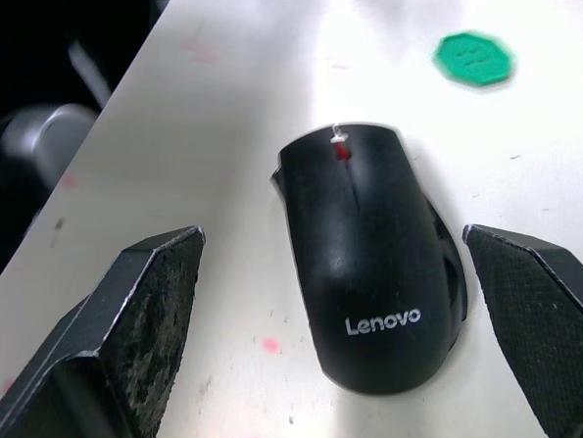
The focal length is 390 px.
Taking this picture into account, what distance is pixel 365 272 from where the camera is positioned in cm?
14.1

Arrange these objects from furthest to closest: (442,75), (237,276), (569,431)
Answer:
(442,75) → (237,276) → (569,431)

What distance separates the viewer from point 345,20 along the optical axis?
284mm

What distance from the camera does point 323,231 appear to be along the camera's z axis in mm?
156

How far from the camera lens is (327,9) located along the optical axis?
0.292m

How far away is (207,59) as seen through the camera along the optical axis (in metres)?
0.263

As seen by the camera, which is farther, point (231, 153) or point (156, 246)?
point (231, 153)

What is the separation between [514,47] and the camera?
26.4 centimetres

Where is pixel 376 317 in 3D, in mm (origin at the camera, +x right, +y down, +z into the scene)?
(30, 35, 135)

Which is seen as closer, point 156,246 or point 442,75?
point 156,246

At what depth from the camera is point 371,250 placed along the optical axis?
0.476 ft

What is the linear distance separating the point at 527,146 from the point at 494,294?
168mm

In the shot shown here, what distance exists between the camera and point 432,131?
8.80 inches

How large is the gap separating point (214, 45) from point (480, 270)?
24.5cm

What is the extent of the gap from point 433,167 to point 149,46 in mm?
214

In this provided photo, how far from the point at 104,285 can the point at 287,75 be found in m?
0.216

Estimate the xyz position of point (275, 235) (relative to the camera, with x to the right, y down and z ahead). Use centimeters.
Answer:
(-0.8, 0.8, 19.4)

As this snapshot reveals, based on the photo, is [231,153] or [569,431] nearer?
[569,431]

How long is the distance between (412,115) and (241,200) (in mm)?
116

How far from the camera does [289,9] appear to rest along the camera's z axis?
29.3cm

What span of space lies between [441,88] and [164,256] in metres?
0.225

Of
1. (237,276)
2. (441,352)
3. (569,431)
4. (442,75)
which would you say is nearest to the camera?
(569,431)

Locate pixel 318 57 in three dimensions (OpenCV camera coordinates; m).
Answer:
(0.019, -0.111, 0.261)
